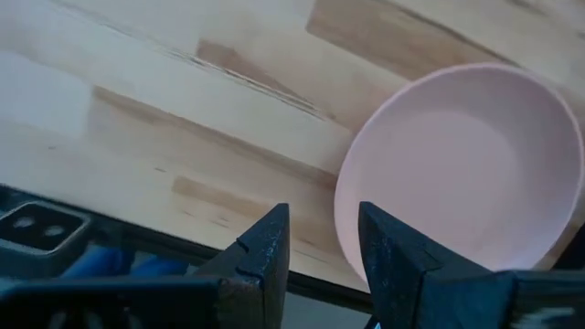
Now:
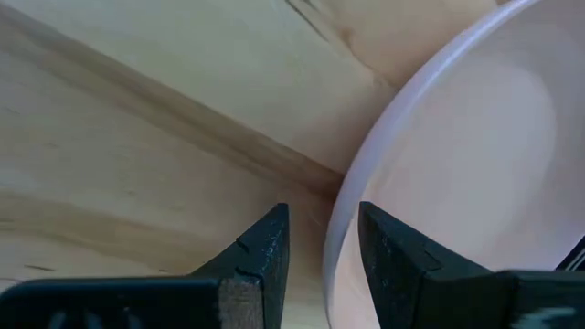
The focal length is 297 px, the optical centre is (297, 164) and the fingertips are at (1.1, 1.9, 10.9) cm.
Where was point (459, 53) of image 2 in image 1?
[390, 102]
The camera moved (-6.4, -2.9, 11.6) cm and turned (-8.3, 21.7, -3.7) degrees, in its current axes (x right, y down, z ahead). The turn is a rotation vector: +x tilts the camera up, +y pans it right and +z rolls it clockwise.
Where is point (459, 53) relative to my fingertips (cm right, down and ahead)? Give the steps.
Match in image 1: (390, 102)
Lens distortion: small
Corrected for the turn = (390, 102) rotated by (8.3, -21.7, 3.7) degrees = (281, 62)
Parallax in x = 281 − 459 = -178 px
Pixels from centre = 281 − 297 = -16 px
Depth = (focal length × move right − pixels from centre × move ahead) / parallax = (297 × (-6.4) − (-16) × 11.6) / (-178) = (-1900.8 − (-185.6)) / (-178) = -1715.2 / (-178) = 9.6 cm
Right of the camera = (x − centre x) × depth / focal length = (459 − 297) × 9.6 / 297 = 5.2 cm
Down from the camera = (y − centre y) × depth / focal length = (53 − 164) × 9.6 / 297 = -3.6 cm
Offset = (right, down, depth) − fingertips = (5.2, -3.6, 9.6) − (1.1, 1.9, 10.9) = (4.1, -5.5, -1.3) cm
Between the fingers? no
